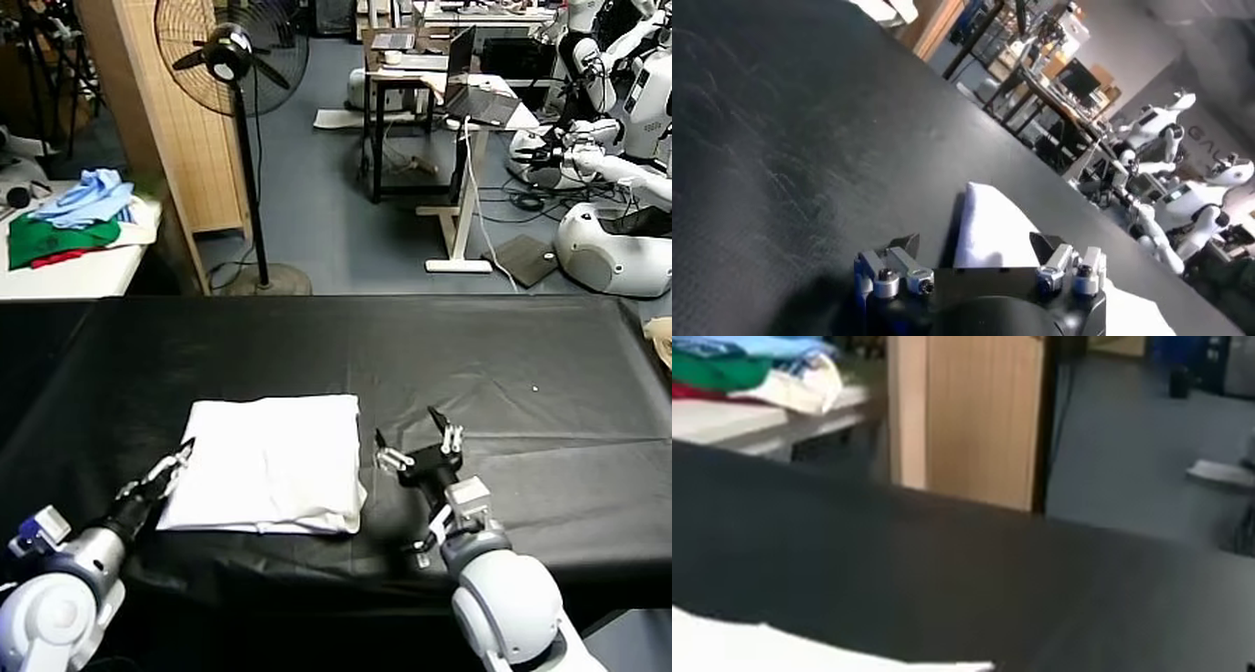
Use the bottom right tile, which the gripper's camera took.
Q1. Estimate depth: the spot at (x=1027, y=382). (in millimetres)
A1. 2013

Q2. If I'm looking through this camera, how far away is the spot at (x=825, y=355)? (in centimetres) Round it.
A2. 118

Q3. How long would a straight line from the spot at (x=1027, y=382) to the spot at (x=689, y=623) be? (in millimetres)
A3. 1661

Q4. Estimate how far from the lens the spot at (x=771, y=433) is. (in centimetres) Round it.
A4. 102

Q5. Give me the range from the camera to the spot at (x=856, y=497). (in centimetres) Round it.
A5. 69

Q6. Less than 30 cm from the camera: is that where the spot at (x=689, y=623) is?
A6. Nope

